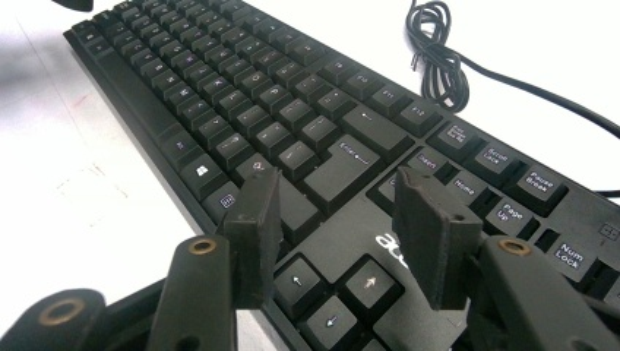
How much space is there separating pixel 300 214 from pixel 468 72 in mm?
154

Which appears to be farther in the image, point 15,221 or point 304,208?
point 15,221

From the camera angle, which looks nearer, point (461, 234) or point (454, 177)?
point (461, 234)

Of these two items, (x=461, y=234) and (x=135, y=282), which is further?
(x=135, y=282)

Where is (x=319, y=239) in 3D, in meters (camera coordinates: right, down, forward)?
(0.004, 0.026, 0.130)

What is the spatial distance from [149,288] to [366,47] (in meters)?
0.219

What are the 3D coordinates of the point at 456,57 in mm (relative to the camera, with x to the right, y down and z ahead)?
(82, -65, 175)

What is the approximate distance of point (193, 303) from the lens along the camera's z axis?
0.054 meters

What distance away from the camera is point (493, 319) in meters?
0.061

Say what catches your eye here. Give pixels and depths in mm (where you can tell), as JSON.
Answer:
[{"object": "arrow keys", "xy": [331, 321], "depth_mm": 109}, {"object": "coiled cable", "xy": [440, 50]}]

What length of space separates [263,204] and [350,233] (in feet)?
0.197

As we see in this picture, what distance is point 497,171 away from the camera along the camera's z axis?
0.436 ft

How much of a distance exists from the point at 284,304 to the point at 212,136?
93 mm

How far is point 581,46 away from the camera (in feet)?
0.700

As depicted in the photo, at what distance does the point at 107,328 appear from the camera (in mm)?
57

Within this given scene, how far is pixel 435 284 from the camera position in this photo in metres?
0.075

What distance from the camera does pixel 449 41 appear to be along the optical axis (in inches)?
9.06

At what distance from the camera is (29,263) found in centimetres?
15.5
